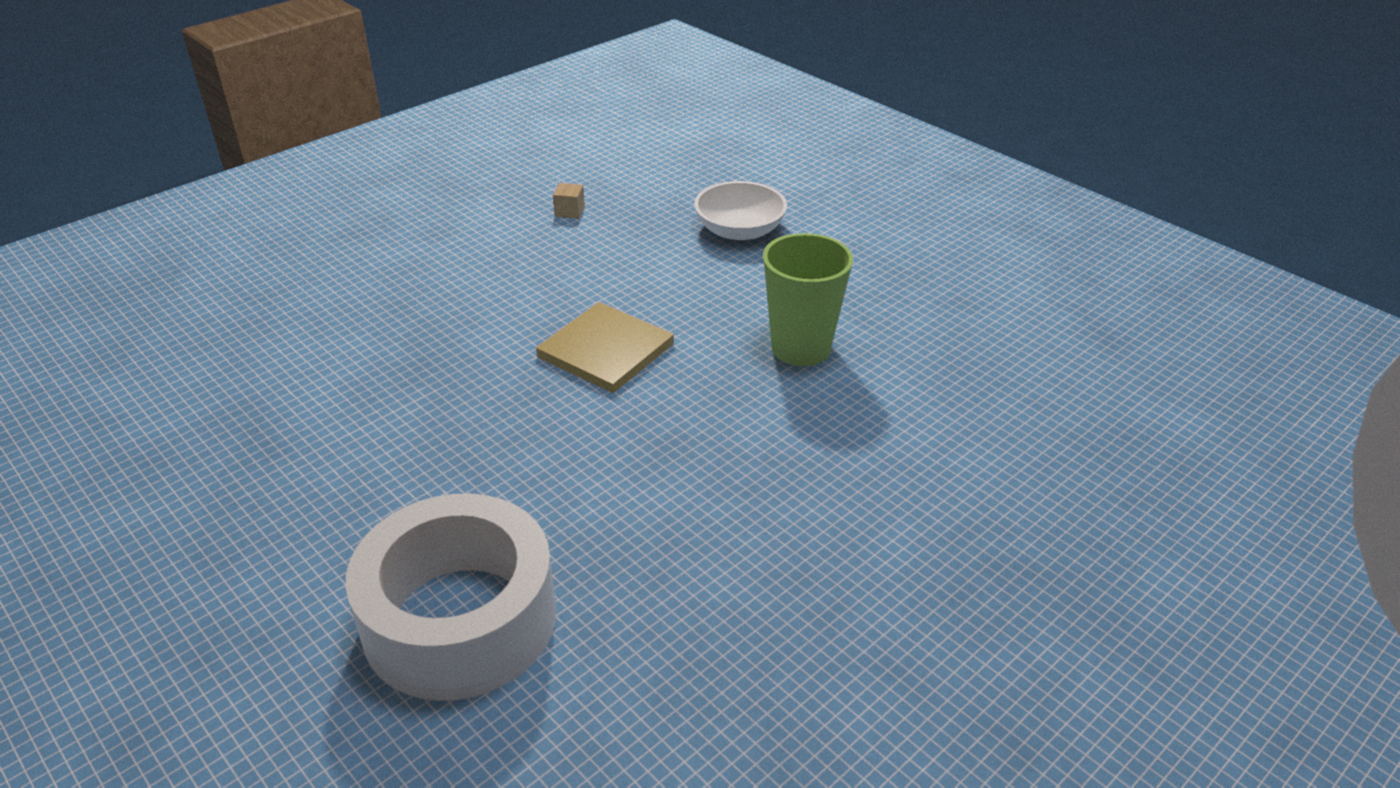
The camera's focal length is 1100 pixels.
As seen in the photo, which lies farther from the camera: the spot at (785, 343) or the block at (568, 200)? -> block at (568, 200)
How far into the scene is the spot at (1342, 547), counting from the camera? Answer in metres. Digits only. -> 0.688
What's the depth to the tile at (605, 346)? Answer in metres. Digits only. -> 0.831
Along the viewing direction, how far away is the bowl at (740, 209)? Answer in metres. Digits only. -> 0.998
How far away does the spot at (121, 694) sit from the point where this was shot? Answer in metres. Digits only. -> 0.602
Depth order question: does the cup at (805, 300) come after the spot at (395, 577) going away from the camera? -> Yes.
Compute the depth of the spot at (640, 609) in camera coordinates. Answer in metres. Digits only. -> 0.649
